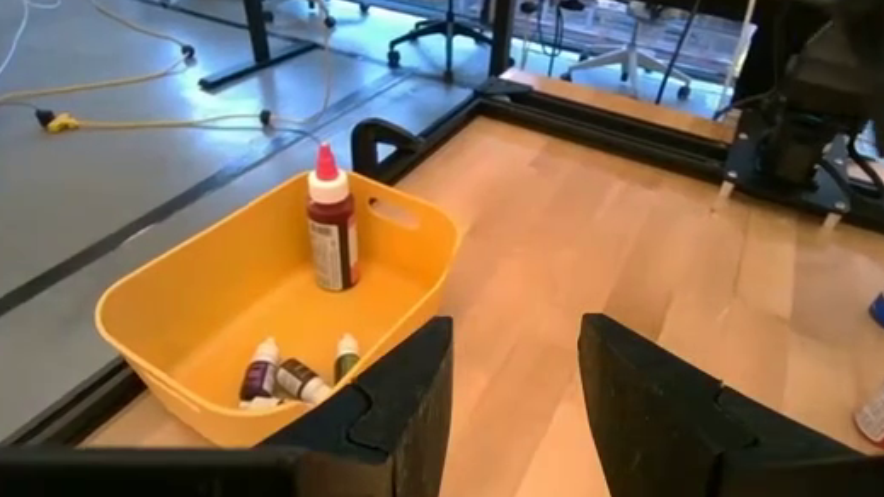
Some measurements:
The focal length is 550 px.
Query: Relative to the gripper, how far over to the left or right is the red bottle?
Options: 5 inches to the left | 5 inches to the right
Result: 5 inches to the left
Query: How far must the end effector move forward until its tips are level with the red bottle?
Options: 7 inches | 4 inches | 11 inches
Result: 11 inches
